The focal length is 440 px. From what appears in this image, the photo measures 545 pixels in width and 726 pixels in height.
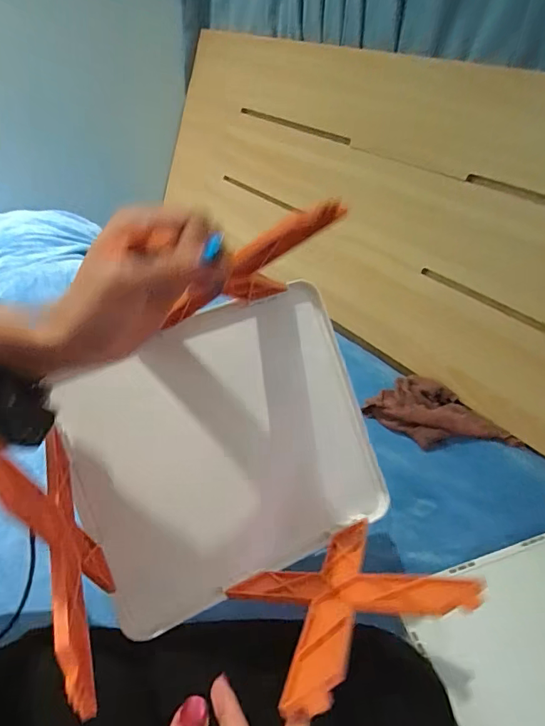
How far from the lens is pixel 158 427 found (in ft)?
1.237

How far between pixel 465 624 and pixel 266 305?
16.28 inches

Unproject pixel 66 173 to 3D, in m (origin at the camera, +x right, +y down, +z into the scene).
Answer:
(-0.498, -0.456, 1.057)

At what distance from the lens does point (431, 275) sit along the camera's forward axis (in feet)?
2.504

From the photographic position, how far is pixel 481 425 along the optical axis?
26.79 inches

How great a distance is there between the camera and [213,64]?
3.528 ft

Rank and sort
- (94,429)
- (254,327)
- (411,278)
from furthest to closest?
(411,278) > (254,327) > (94,429)

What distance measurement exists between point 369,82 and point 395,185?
8.10 inches

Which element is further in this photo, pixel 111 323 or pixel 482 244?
pixel 482 244

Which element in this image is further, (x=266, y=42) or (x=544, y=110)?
(x=266, y=42)

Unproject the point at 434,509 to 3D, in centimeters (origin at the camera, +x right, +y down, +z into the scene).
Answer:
(22.3, 20.2, 60.5)

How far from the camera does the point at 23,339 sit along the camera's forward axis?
0.255 metres

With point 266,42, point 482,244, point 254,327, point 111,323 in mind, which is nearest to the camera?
point 111,323

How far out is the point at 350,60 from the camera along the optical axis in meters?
0.803

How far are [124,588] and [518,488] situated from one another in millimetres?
537

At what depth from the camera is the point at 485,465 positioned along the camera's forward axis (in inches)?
25.52

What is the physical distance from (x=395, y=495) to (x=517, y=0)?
0.719m

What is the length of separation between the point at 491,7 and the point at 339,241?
1.341ft

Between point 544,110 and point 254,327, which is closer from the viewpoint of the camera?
point 254,327

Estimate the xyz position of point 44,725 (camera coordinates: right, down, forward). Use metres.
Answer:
(-0.158, 0.251, 0.299)

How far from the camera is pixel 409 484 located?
24.88 inches

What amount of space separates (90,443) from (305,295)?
231mm

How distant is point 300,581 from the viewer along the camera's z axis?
0.354 meters
